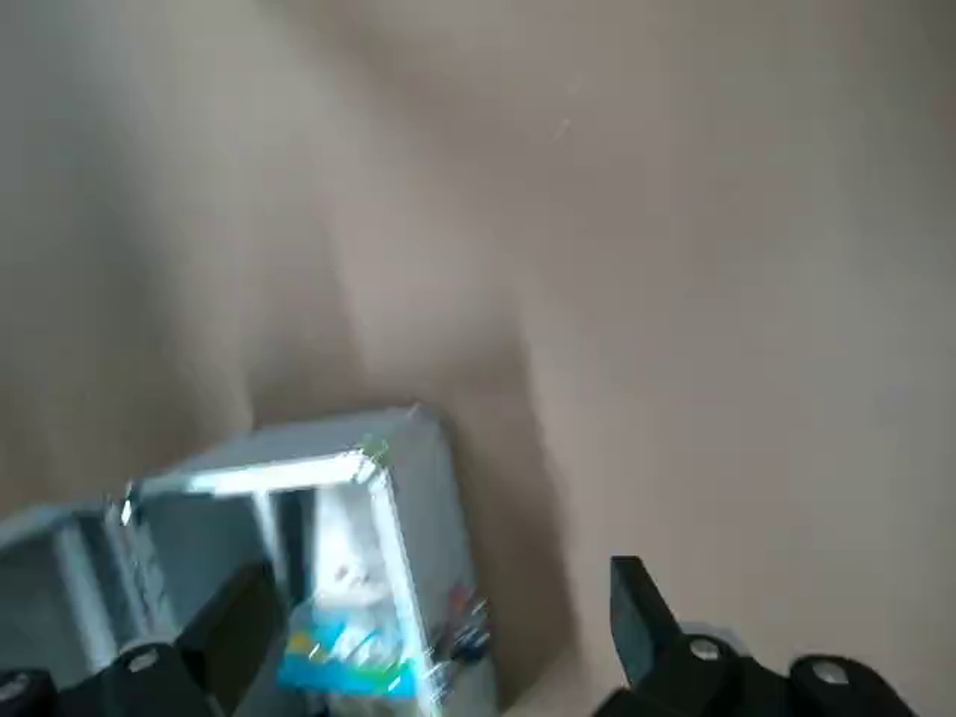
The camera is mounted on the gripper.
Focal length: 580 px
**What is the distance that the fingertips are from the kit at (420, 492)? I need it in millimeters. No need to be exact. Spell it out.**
one hundred eighty-one millimetres

